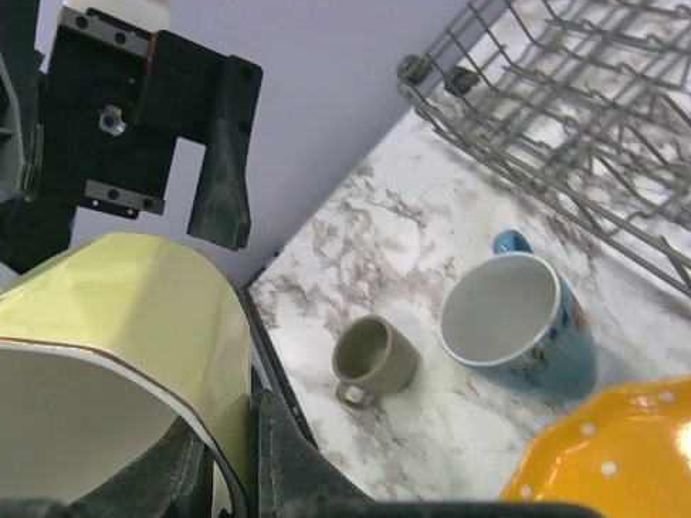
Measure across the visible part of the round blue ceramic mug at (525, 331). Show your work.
Physical span ≈ 7.2 cm
Endpoints: (482, 375), (568, 289)
Span in pixels = √((568 − 482)² + (375 − 289)²) = 122 px
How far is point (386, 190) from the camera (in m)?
0.67
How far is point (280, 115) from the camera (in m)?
0.72
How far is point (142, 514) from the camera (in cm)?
7.1
